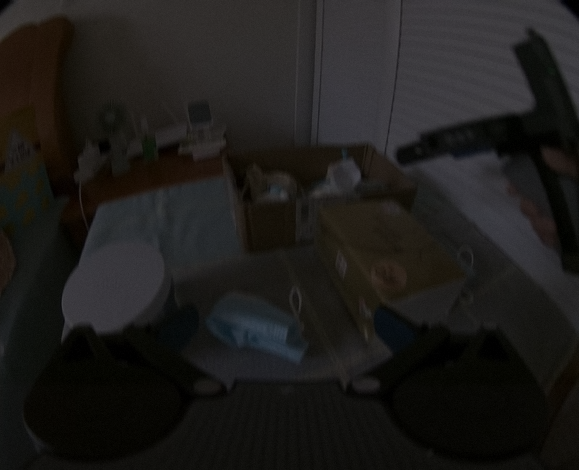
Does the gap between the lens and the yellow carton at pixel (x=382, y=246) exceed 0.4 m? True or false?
false
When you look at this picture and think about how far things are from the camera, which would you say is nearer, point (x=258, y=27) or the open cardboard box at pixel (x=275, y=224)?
the open cardboard box at pixel (x=275, y=224)
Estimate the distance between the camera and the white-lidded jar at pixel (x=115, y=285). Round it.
0.17 m
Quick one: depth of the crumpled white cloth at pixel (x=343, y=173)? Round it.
0.30 m
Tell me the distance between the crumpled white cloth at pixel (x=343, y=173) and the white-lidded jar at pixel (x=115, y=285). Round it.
0.26 m
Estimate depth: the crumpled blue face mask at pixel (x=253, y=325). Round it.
0.19 m
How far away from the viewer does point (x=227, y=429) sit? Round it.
0.04 m
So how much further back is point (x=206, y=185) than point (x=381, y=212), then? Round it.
0.16 m
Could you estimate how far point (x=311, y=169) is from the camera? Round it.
0.40 m
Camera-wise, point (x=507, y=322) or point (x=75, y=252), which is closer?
point (x=507, y=322)
